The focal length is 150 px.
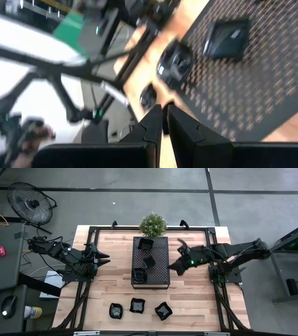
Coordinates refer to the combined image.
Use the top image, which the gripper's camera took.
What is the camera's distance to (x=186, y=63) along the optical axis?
0.271 meters

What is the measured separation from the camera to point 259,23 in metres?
0.224

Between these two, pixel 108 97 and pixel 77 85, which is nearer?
pixel 108 97

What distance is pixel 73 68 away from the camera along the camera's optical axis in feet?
1.935

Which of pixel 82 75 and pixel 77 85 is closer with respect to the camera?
pixel 82 75

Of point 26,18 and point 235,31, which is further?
point 26,18

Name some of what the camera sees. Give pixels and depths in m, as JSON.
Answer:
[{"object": "square plate", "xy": [228, 38], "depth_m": 0.238}]

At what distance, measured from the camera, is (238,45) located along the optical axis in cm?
22.4

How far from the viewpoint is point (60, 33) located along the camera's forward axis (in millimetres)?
3163

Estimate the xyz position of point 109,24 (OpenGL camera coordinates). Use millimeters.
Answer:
(-259, 368, -926)

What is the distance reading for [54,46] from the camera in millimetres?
3111

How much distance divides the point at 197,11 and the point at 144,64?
0.954 ft

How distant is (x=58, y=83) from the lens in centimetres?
68.3

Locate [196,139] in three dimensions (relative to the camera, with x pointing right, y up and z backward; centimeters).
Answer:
(1.8, -2.2, -6.0)

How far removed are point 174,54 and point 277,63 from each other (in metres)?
0.155

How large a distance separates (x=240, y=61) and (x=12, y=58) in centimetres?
62.3

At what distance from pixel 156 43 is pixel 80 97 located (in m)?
3.083

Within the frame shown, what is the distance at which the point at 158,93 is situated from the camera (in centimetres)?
56.2
